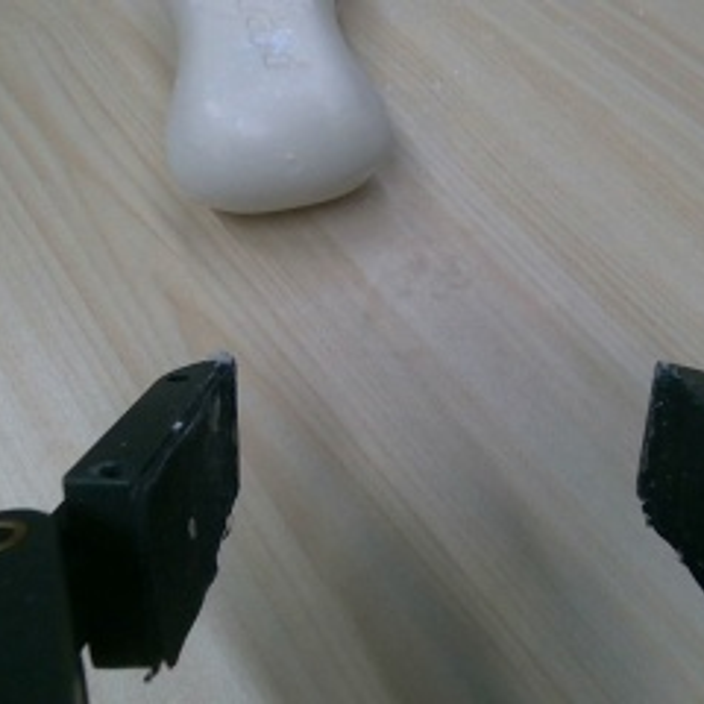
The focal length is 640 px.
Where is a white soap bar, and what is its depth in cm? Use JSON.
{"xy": [277, 124], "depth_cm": 13.6}
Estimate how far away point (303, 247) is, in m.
0.158
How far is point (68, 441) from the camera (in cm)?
14.0
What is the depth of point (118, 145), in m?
0.168
